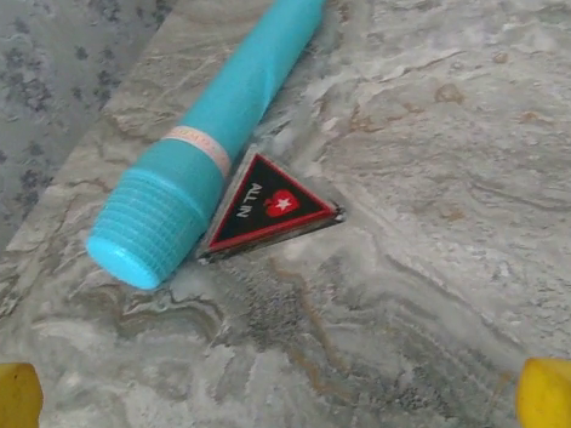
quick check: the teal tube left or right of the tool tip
Left

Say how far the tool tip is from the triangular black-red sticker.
Approximately 5.3 inches

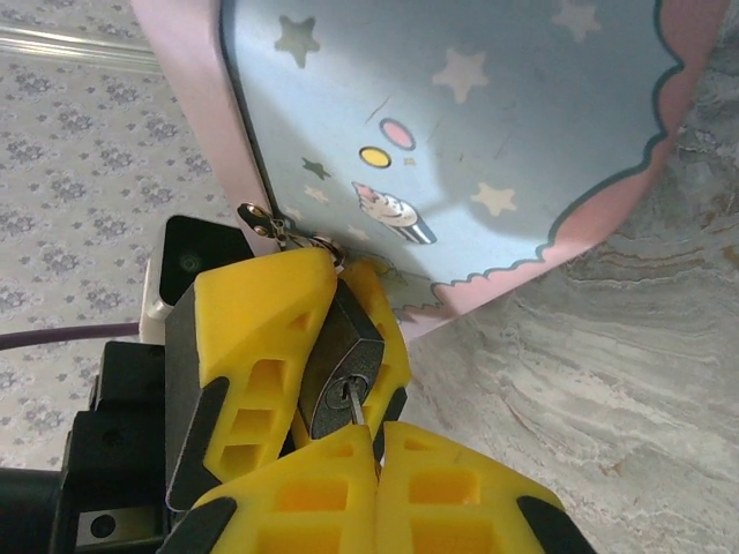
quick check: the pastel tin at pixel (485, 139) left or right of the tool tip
Right

